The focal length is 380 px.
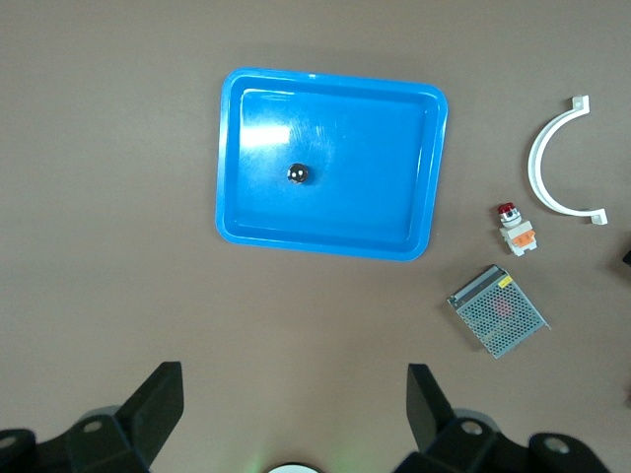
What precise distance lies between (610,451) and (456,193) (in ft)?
1.819

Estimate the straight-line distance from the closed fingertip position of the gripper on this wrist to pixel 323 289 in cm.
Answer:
47.9

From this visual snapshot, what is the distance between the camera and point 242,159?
0.604 metres

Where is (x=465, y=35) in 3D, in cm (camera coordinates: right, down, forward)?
(21.7, -30.3, 55.9)

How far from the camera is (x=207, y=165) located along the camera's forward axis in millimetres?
609

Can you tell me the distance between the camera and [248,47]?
57.2cm

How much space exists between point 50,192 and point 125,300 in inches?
8.44

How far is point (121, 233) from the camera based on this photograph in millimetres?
635

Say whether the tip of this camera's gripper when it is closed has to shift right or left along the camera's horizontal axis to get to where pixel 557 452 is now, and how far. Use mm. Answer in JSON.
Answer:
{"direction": "right", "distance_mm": 69}

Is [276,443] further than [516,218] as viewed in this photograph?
Yes

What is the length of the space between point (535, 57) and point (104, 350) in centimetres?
85.5

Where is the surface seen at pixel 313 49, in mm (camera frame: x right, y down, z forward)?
(-8, -286, 570)

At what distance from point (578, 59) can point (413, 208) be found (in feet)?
1.057

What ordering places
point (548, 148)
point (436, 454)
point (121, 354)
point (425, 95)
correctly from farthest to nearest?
1. point (121, 354)
2. point (548, 148)
3. point (425, 95)
4. point (436, 454)

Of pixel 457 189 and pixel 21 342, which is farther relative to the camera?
pixel 21 342

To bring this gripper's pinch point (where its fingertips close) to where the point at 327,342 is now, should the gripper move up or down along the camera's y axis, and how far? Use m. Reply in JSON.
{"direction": "down", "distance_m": 0.114}

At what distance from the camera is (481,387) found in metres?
0.669

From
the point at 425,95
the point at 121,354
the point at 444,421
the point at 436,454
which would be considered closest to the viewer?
the point at 436,454

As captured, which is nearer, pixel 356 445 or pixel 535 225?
pixel 535 225

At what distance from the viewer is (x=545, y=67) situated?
22.21 inches

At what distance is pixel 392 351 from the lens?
2.168 feet

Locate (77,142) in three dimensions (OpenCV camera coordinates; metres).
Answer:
(-0.387, -0.158, 0.608)

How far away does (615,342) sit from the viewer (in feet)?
2.115

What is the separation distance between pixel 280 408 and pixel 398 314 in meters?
0.275

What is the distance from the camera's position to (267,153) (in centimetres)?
60.1

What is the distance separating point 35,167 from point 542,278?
33.51 inches

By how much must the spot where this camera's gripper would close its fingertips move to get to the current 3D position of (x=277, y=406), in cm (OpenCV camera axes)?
(-6.4, 23.8, 52.5)
